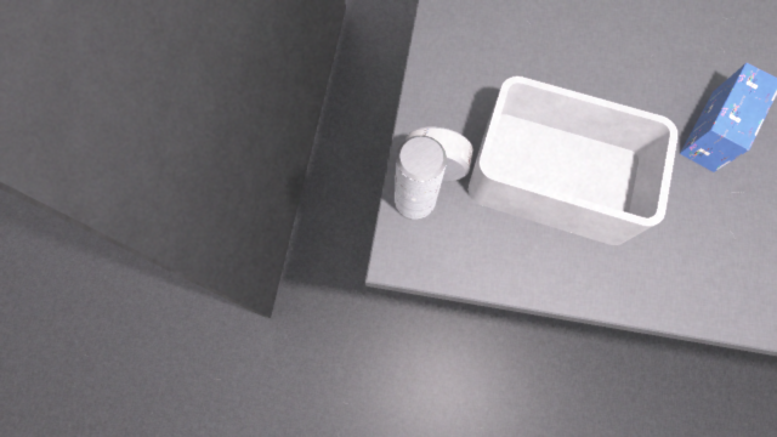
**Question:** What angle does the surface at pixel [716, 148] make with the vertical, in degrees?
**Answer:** 0

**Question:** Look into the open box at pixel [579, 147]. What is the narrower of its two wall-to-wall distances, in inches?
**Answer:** 4.9

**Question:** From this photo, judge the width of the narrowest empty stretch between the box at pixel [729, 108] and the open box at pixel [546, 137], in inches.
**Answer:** 2.1

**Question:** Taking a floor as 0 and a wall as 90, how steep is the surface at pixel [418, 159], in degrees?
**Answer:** 0

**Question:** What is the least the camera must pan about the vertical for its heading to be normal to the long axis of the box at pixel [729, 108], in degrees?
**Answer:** 56

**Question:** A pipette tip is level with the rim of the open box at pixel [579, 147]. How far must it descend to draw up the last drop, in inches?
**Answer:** 3.0

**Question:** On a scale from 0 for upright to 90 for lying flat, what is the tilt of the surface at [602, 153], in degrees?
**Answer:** 90

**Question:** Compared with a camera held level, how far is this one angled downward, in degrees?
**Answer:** 72

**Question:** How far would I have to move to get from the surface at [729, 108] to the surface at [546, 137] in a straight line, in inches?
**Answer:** 8.5

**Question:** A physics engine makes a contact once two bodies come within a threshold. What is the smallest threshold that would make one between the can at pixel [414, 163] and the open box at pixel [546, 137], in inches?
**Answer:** 1.8

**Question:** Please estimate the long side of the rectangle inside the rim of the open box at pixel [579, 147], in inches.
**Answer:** 7.7

